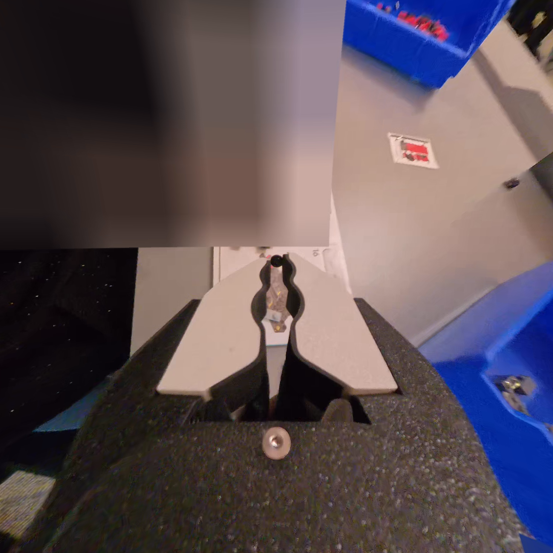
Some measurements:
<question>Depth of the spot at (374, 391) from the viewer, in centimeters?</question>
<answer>6.3</answer>
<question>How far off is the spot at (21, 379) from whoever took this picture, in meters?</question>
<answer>0.202</answer>
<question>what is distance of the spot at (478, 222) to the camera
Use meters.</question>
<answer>0.300</answer>
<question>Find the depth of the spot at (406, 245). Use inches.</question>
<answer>10.4</answer>
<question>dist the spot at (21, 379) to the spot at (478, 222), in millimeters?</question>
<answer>499</answer>
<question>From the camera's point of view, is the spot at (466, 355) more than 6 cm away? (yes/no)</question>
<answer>yes</answer>
